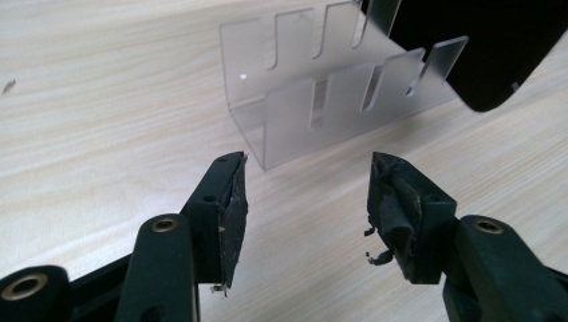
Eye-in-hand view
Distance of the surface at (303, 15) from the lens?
The distance from the camera to the surface at (303, 15) is 7.6 inches.
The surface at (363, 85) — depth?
The distance from the camera to the surface at (363, 85) is 6.9 inches.
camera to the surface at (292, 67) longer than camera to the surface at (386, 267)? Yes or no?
Yes
